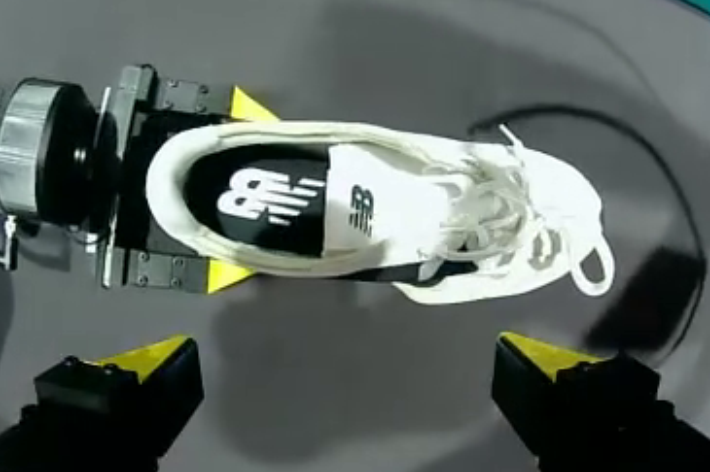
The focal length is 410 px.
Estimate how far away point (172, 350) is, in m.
0.092
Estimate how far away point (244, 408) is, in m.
0.269
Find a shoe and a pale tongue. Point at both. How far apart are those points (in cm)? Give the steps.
Shoe: at (452, 222), depth: about 21.5 cm
Pale tongue: at (409, 208), depth: about 21.3 cm
Gap in the image plane: about 2.5 cm
Depth gap = 21.5 - 21.3 = 0.2 cm
Distance = sqrt(gap in the image plane^2 + depth gap^2) = sqrt(2.5^2 + 0.2^2) = 2.5 cm
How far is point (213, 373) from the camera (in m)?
0.268
